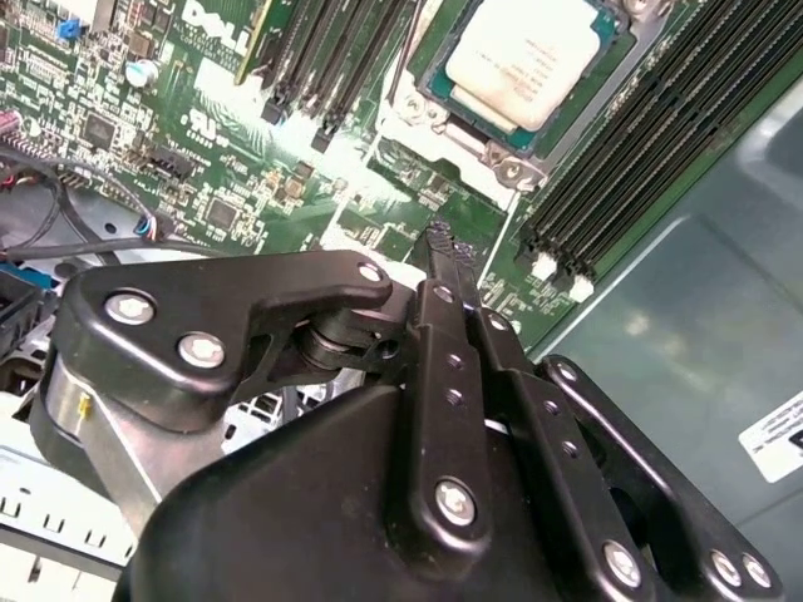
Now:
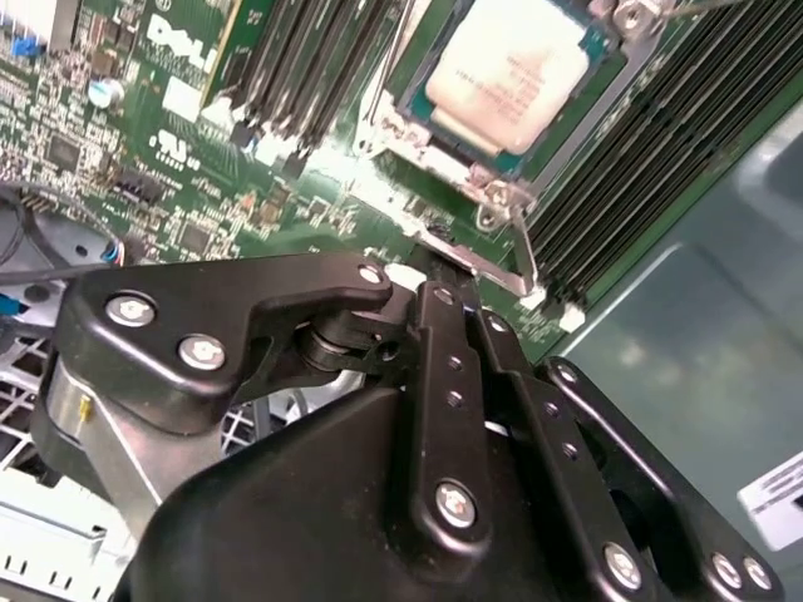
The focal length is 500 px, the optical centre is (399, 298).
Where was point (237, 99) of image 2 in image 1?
[267, 79]
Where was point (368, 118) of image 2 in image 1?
[389, 97]
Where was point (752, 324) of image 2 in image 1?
[752, 286]
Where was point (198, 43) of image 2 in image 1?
[230, 25]
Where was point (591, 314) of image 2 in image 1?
[599, 286]
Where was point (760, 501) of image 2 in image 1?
[760, 441]
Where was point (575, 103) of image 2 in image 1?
[586, 82]
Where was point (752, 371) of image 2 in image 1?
[752, 329]
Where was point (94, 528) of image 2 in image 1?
hidden
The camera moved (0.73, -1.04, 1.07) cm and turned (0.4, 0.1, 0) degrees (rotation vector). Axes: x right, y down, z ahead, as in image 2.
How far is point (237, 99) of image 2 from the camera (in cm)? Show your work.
In image 1: (267, 79)
Lens distortion: small
Corrected for the turn = (267, 79) rotated by (-0.4, -0.1, 0) degrees = (266, 83)
Disparity in x = 266 - 237 = 29 px
Pixels from centre = 266 - 399 = -133 px
Depth = (focal length · move right - pixels from centre · move ahead) / disparity = (500 · 0.73 - (-133) · 1.07) / 29 = (365 - (-142.31)) / 29 = 507.31 / 29 = 17.5 cm
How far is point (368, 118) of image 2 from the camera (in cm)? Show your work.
In image 1: (389, 97)
Lens distortion: small
Corrected for the turn = (389, 97) rotated by (-0.4, -0.1, 0) degrees = (388, 101)
Disparity in x = 388 - 368 = 20 px
Pixels from centre = 388 - 399 = -11 px
Depth = (focal length · move right - pixels from centre · move ahead) / disparity = (500 · 0.73 - (-11) · 1.07) / 20 = (365 - (-11.77)) / 20 = 376.77 / 20 = 18.8 cm
